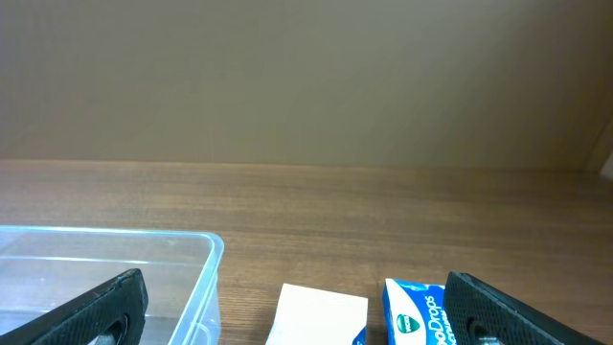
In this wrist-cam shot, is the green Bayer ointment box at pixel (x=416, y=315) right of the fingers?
Yep.
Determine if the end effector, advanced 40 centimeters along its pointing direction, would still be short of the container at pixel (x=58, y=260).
Nope.
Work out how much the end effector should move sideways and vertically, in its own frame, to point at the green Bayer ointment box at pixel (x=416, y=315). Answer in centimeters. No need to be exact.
It's 10 centimeters to the right and 15 centimeters down.
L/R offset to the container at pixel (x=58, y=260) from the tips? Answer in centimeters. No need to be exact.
25 centimeters to the left.
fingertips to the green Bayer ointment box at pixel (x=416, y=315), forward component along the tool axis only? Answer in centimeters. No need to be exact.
That'd be 12 centimeters.
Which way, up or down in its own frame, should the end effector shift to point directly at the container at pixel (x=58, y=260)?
In the tool frame, the vertical direction toward the container at pixel (x=58, y=260) is down.
